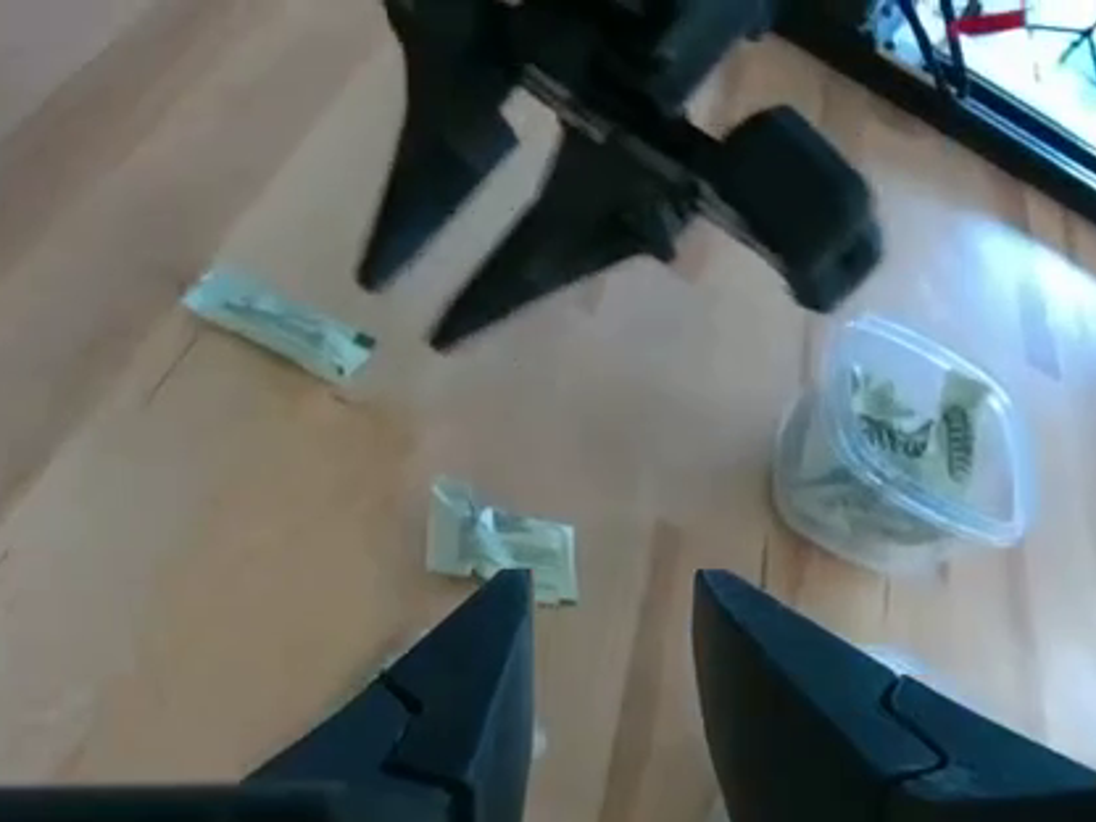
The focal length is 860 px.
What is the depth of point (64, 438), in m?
0.24
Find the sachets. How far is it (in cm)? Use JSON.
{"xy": [499, 538], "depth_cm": 27.0}
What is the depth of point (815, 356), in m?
0.40
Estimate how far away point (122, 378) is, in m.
0.26
